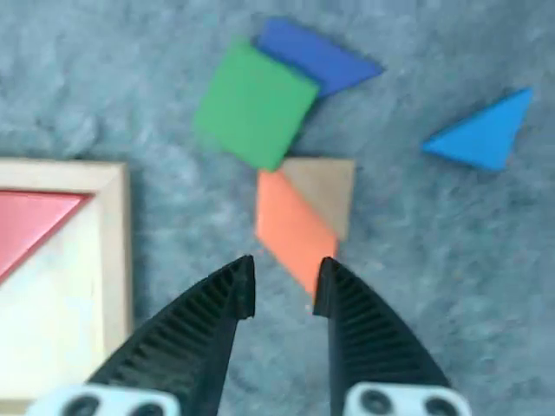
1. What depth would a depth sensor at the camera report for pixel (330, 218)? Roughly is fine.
166 millimetres
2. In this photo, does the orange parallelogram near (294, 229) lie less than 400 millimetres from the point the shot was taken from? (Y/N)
Y
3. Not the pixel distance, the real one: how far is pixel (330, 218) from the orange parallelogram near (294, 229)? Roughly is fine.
16 millimetres
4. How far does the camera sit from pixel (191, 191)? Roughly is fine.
166 millimetres
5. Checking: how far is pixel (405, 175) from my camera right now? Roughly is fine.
170 millimetres
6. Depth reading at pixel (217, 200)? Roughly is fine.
168 millimetres
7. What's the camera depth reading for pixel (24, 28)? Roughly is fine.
151 millimetres
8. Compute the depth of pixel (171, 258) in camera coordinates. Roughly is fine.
173 millimetres
